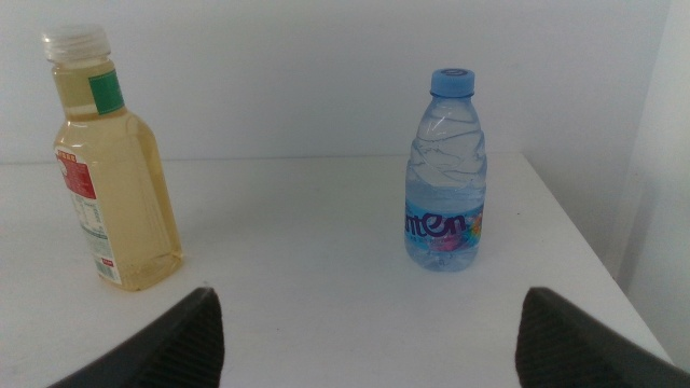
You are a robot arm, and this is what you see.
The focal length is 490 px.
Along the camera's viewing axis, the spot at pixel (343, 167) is 61.1 cm out.
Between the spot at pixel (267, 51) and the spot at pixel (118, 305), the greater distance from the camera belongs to the spot at pixel (267, 51).
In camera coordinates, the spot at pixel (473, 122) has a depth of 36.2 cm.
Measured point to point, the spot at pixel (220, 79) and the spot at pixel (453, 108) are 34.1 cm apart.
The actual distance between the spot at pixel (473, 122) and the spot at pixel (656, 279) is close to 37.8 cm.
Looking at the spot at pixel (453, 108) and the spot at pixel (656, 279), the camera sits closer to the spot at pixel (453, 108).
